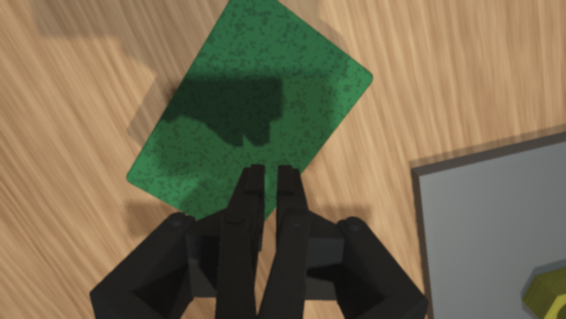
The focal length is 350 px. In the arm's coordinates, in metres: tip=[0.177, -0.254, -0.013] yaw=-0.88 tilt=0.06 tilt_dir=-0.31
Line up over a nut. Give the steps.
Nut: at (547, 295)
Going straight down, the gripper lands at: (270, 155)
Gap right in the image ≈ 0.189 m
Gap up in the image ≈ -0.106 m
Image right, in the arm's axes = (cos(yaw), sin(yaw)) = (cos(-0.88), sin(-0.88)) = (0.637, -0.771)
Image up, in the arm's axes = (-sin(yaw), cos(yaw)) = (0.771, 0.637)
Move = gap right × image right + gap up × image up = 0.189 × (0.637, -0.771) + (-0.106) × (0.771, 0.637) = (0.039, -0.213) m
Goal = tip + move = (0.177, -0.254) + (0.039, -0.213) = (0.216, -0.467) m
Length of the move = √(0.039² + (-0.213)²) = 0.217 m
Already lined up (within 0.02 m)? 0.217 ≥ 0.02, so no
